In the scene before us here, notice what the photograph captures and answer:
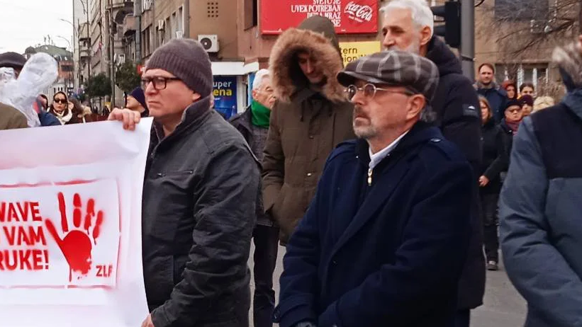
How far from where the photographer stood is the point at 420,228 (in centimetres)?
308

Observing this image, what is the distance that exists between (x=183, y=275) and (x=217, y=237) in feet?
0.71

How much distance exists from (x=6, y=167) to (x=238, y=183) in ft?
4.03

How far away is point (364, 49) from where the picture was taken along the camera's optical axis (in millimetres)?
29875

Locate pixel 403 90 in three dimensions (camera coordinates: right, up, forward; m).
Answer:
(0.35, 0.23, 3.28)

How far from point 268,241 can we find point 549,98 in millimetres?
7007

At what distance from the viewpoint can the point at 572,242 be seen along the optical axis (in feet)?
9.93

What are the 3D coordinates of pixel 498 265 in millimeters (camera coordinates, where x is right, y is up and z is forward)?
(2534, -1257, 12761)

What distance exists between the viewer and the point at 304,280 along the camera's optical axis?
10.9 ft

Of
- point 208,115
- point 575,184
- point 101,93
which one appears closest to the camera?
point 575,184

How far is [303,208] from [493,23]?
34.4 meters

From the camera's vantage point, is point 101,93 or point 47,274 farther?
point 101,93

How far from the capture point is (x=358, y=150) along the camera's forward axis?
3.37 meters

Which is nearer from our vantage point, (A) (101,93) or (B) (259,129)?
(B) (259,129)

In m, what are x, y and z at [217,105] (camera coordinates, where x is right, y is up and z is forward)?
(-2.94, 2.30, 40.79)

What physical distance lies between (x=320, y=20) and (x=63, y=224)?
1.90 meters

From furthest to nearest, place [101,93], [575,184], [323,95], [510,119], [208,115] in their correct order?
[101,93]
[510,119]
[323,95]
[208,115]
[575,184]

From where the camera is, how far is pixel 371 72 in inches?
129

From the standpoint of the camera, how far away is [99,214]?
13.5 ft

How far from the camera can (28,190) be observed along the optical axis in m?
4.37

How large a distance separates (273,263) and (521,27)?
31.6 meters

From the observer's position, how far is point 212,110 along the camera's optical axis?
4.02 meters
